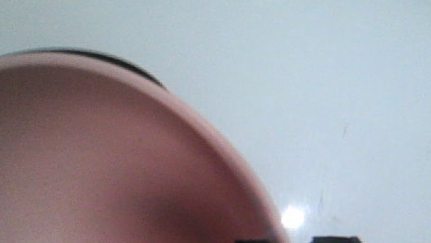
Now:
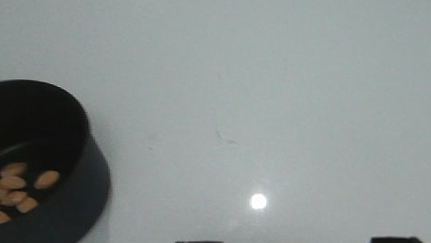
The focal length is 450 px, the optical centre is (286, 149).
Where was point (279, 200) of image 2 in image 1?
out of view
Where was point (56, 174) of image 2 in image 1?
hidden
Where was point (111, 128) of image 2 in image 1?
hidden
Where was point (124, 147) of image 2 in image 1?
hidden
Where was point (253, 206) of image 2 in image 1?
out of view
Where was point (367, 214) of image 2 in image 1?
out of view
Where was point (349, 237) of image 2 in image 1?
out of view
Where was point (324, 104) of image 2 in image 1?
out of view
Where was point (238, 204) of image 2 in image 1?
out of view
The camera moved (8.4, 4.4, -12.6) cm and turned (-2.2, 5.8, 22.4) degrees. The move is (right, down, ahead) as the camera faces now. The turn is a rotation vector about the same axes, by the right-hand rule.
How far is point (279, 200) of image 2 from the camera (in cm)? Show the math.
Same point in image 1: out of view, so can't triangulate
Estimated depth ≈ 47.7 cm
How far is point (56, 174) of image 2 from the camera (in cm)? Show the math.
Same point in image 1: hidden, so can't triangulate
Estimated depth ≈ 48.3 cm
